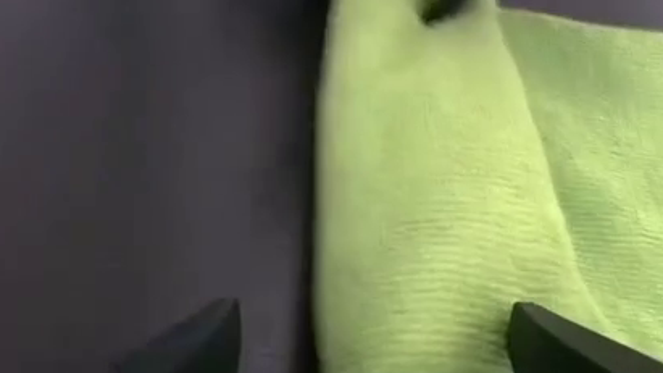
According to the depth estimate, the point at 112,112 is 0.160m from the camera.
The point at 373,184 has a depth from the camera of 0.132m.
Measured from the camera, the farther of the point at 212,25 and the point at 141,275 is the point at 212,25.
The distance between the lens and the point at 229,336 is 0.095m.
